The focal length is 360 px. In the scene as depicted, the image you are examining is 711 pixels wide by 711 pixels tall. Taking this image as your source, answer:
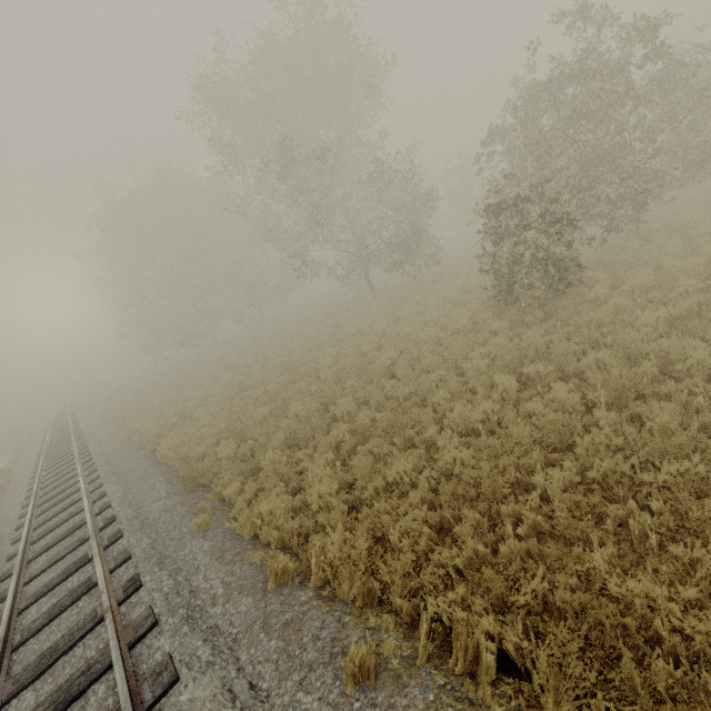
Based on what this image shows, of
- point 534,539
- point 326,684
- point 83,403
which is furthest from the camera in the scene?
point 83,403

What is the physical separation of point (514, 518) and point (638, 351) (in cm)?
443

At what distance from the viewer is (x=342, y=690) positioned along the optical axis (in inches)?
138

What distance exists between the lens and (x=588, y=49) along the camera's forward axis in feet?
34.1

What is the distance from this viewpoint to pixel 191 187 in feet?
109

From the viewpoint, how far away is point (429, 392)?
8625mm

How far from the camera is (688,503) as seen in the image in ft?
12.9

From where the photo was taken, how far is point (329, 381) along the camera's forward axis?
42.9 feet

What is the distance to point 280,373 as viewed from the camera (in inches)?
668

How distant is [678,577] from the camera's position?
3648 mm

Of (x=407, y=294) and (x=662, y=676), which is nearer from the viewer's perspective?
(x=662, y=676)

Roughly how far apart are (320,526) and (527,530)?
336cm

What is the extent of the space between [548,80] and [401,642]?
15987mm

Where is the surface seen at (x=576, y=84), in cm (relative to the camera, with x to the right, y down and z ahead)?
(682, -837, 1100)

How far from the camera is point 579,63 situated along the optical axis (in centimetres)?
1049

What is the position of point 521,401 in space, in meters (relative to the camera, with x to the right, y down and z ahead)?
(3.32, 0.92, 7.10)

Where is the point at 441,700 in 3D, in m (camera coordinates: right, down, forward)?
(0.78, 3.13, 3.23)

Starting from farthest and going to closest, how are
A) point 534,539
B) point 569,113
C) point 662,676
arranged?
point 569,113 → point 534,539 → point 662,676

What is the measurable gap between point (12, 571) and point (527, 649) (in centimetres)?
1145

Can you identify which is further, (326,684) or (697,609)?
(326,684)

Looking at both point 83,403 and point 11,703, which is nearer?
point 11,703

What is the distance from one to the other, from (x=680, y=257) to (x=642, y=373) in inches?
235
